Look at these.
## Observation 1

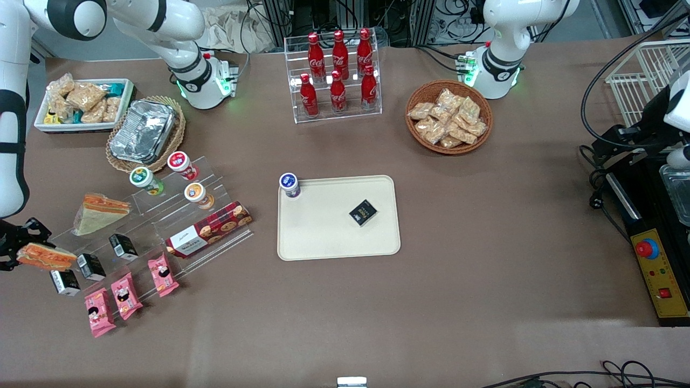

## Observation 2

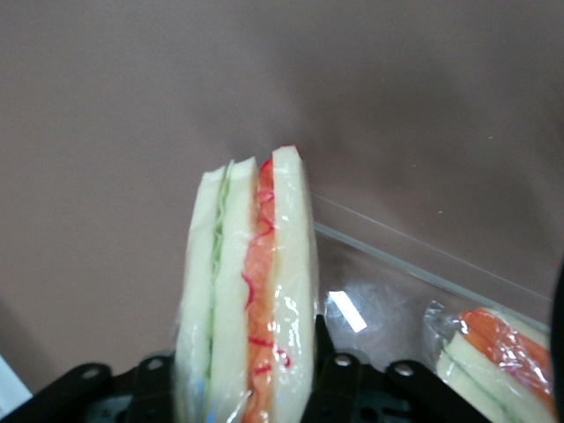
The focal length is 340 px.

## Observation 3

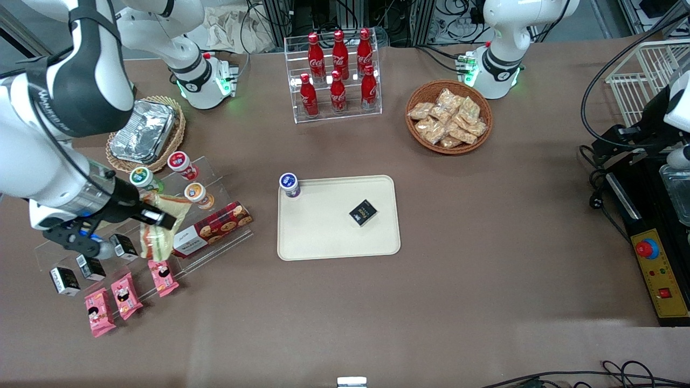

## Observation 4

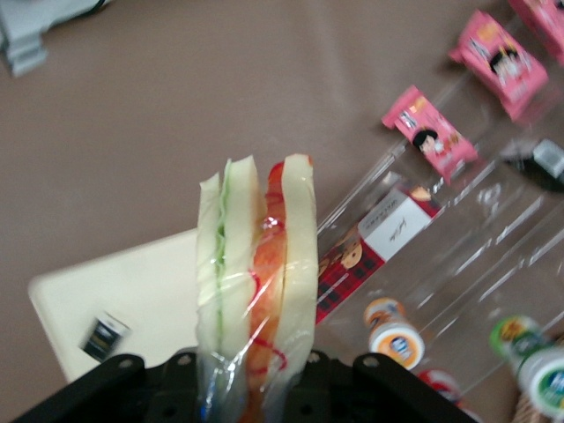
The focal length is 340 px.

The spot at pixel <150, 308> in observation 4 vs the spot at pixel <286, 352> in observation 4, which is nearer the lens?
spot at pixel <286, 352> in observation 4
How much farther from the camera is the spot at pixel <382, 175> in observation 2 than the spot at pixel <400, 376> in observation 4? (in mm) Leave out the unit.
210
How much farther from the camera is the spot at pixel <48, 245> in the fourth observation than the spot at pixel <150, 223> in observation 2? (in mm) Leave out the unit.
257
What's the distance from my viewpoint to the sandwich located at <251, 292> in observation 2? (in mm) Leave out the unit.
121
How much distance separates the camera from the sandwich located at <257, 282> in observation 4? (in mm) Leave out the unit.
107
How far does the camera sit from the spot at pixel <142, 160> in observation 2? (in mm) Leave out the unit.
330
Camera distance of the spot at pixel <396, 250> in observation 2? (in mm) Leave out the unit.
318
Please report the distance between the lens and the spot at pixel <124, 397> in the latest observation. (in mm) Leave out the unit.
99
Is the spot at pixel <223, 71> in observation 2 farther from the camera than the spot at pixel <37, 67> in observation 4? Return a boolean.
false
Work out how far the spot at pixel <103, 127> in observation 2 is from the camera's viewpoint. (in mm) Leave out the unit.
329
